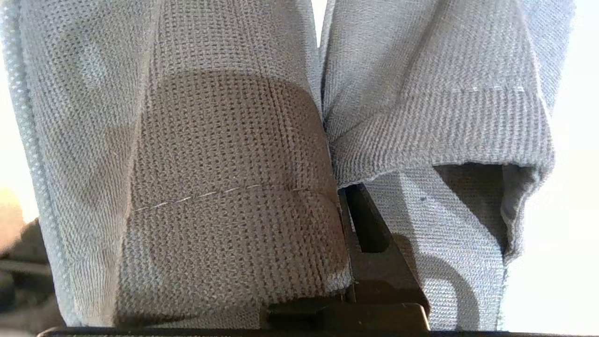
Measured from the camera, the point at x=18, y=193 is 46.0 cm away.
